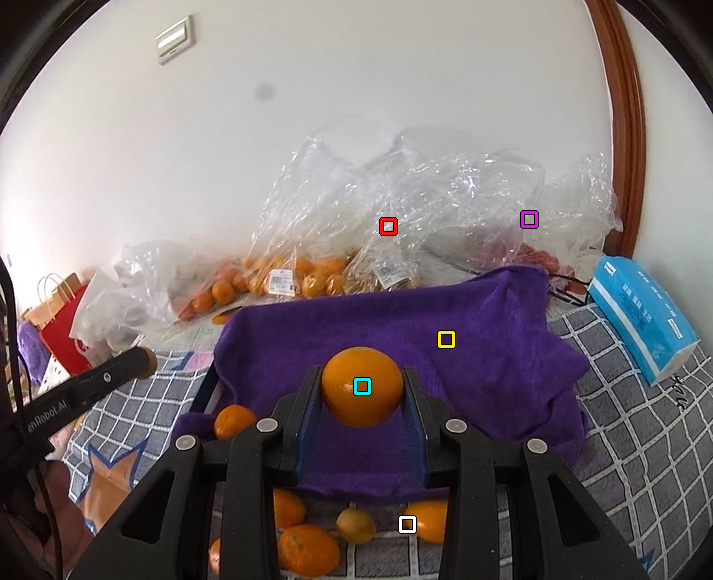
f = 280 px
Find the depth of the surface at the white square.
13.3 cm.
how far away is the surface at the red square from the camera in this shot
32.7 cm.
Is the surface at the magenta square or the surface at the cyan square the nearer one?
The surface at the cyan square.
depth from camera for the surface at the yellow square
27.3 cm.
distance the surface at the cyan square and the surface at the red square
26.3 cm.
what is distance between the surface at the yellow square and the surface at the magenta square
16.1 cm.
